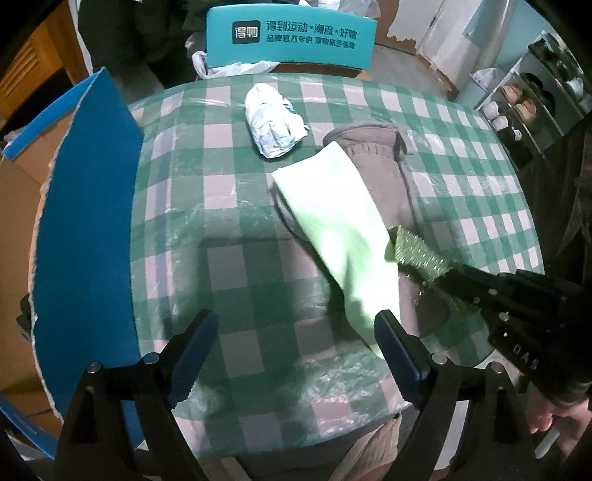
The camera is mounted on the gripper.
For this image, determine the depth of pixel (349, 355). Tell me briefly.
About 170 mm.
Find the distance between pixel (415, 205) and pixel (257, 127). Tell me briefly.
161 mm
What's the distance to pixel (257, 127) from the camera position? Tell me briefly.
178 mm from the camera.
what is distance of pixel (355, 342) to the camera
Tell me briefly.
Close to 175 mm.
